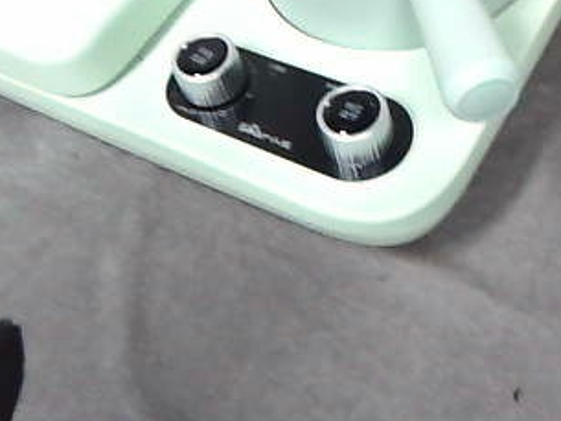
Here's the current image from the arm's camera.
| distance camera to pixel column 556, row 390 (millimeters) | 356 |
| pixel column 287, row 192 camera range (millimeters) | 375 |
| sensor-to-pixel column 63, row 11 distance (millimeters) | 421 |
